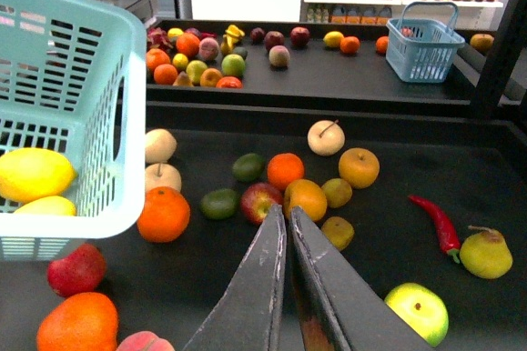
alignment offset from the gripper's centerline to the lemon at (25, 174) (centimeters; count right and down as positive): [-28.2, 18.6]
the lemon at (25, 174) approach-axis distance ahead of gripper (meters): 0.276
